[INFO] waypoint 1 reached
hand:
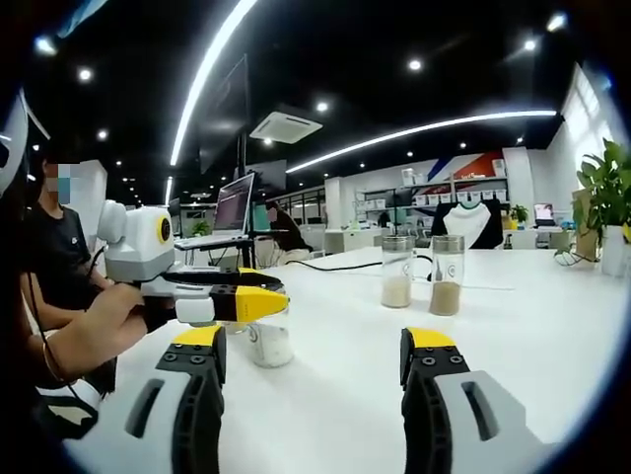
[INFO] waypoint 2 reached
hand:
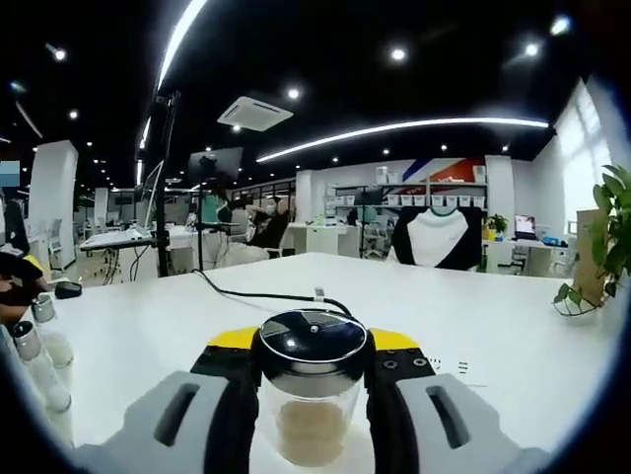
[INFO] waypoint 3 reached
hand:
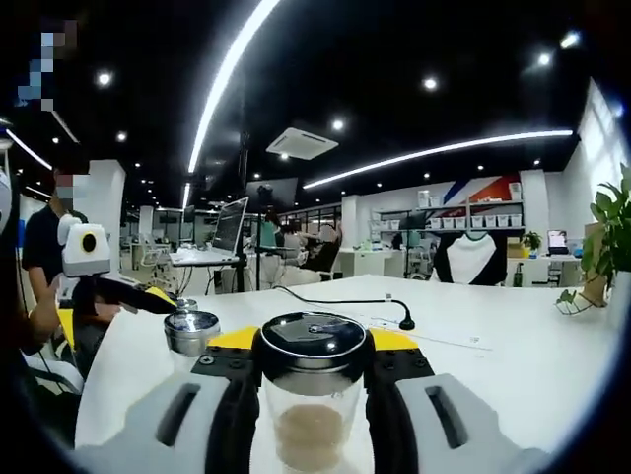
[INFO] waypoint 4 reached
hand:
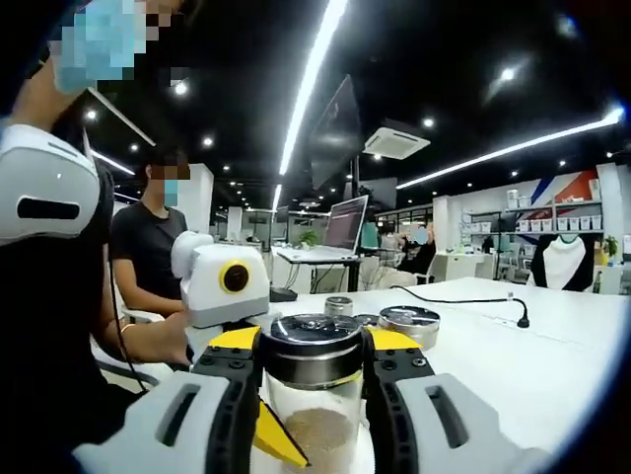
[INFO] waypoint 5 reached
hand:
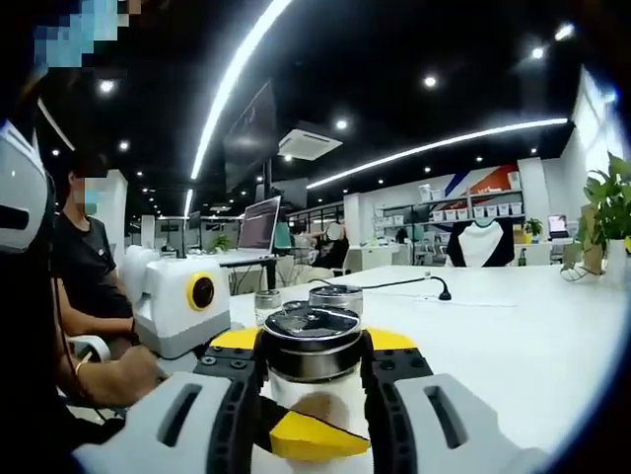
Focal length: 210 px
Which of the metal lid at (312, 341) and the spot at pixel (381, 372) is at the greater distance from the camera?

metal lid at (312, 341)

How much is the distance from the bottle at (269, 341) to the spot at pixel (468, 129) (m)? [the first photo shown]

5.38

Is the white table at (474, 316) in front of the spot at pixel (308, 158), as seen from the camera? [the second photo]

yes

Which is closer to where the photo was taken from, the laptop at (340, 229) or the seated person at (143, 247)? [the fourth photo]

seated person

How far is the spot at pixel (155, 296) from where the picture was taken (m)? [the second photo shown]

0.37

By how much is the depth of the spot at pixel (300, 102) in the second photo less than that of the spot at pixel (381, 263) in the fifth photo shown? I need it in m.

0.70

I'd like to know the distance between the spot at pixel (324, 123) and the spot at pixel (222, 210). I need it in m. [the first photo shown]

3.23

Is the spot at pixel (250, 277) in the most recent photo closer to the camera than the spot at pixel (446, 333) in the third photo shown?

no

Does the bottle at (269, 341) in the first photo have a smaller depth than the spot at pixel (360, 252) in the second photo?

yes

